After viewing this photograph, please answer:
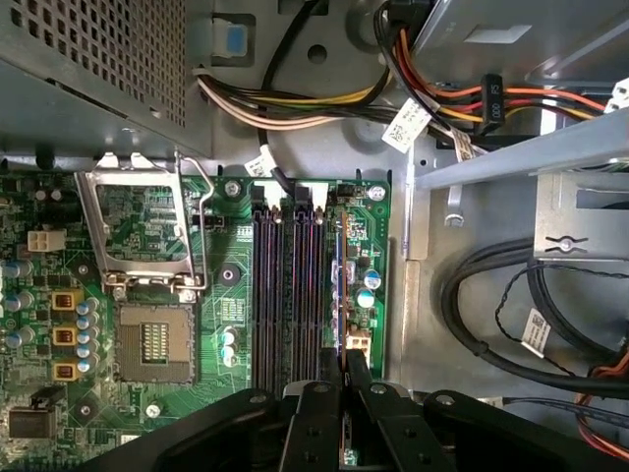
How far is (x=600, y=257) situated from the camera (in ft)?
0.500

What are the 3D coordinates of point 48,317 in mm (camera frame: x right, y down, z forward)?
(-137, 39, 198)

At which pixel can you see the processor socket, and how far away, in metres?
[152,339], 0.199 metres

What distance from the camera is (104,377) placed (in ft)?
0.659

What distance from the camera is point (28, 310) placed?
19.8 centimetres

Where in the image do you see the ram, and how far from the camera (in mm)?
(339, 285), 191 mm

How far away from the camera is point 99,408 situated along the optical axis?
0.202 meters

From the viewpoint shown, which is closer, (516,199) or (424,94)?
(424,94)

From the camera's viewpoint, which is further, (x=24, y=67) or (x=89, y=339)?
(x=89, y=339)

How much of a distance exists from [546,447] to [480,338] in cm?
13.9

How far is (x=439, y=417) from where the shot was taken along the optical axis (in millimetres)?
99

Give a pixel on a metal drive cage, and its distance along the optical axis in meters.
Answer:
(550, 147), 0.081 meters

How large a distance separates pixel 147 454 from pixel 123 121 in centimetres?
9.0

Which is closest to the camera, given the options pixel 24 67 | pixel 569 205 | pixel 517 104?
pixel 24 67

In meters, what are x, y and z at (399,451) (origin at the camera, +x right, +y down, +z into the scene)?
(0.017, 0.043, 0.078)

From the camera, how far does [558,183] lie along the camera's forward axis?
0.151 metres

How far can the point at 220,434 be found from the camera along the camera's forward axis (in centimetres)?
9.0

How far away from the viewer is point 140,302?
197 millimetres

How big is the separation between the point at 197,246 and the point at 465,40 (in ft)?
0.476

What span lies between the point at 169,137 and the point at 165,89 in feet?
0.055
